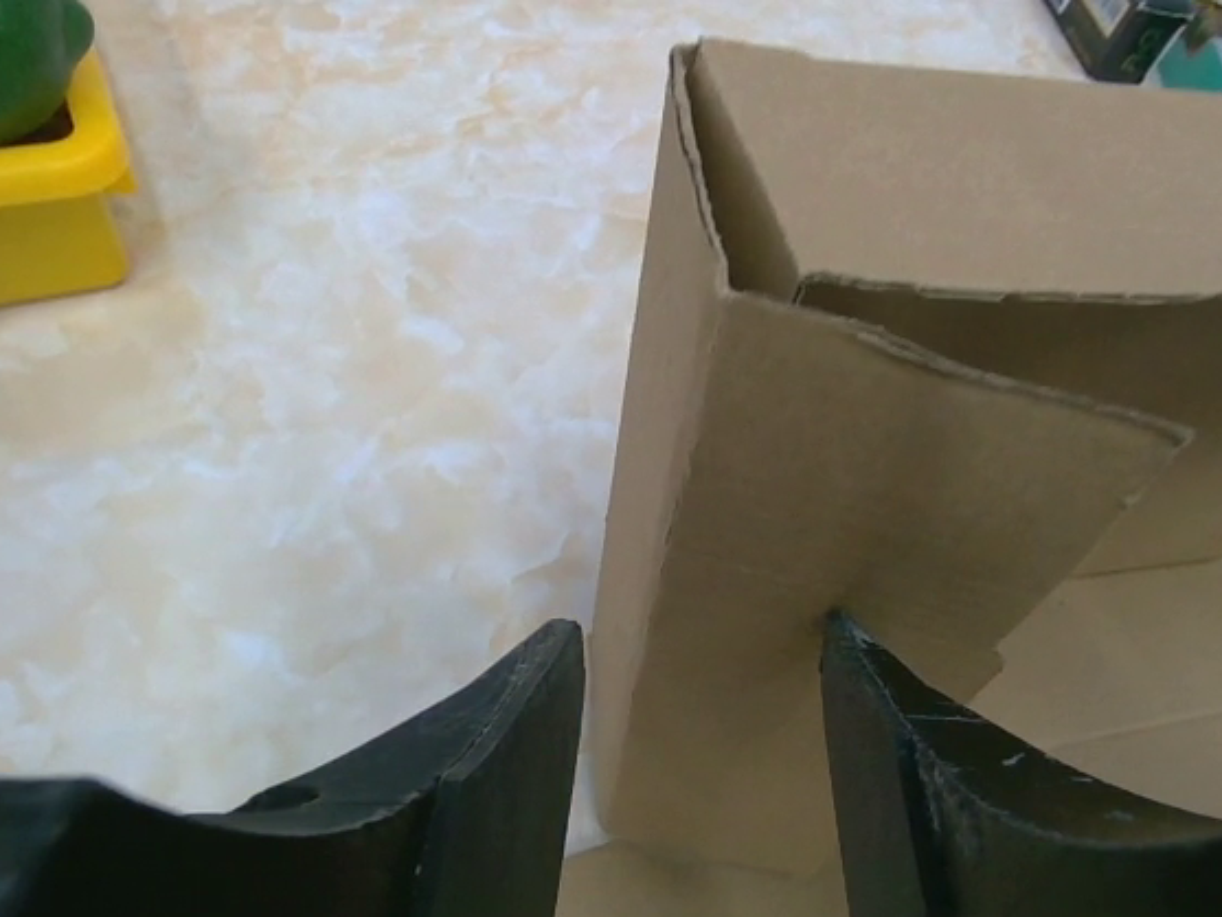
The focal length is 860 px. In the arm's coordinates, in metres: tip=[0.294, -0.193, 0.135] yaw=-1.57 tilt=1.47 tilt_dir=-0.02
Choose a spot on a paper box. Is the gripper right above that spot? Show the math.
Paper box: at (880, 240)
Going straight down, the gripper lands at: (698, 638)
Offset right in the image ≈ 0.013 m
Offset up in the image ≈ 0.031 m
Image right, in the arm's axes = (cos(yaw), sin(yaw)) = (cos(-1.57), sin(-1.57)) = (0.001, -1.000)
Image up, in the arm's axes = (-sin(yaw), cos(yaw)) = (1.000, 0.001)
Move = offset right · image right + offset up · image up = 0.013 · (0.001, -1.000) + 0.031 · (1.000, 0.001) = (0.031, -0.013) m
New position = tip + move = (0.294, -0.193) + (0.031, -0.013) = (0.325, -0.206) m
Distance to move = √(0.031² + (-0.013)²) = 0.034 m
Lined up (within 0.02 m)? 0.034 ≥ 0.02, so no
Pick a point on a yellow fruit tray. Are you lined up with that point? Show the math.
Yellow fruit tray: at (51, 242)
Going straight down, the gripper lands at: (698, 638)
Offset right in the image ≈ -0.200 m
Offset up in the image ≈ 0.161 m
Image right, in the arm's axes = (cos(yaw), sin(yaw)) = (cos(-1.57), sin(-1.57)) = (0.001, -1.000)
Image up, in the arm's axes = (-sin(yaw), cos(yaw)) = (1.000, 0.001)
Move = offset right · image right + offset up · image up = -0.200 · (0.001, -1.000) + 0.161 · (1.000, 0.001) = (0.161, 0.200) m
New position = tip + move = (0.294, -0.193) + (0.161, 0.200) = (0.455, 0.007) m
Distance to move = √(0.161² + 0.200²) = 0.257 m
Lined up (within 0.02 m)? 0.257 ≥ 0.02, so no
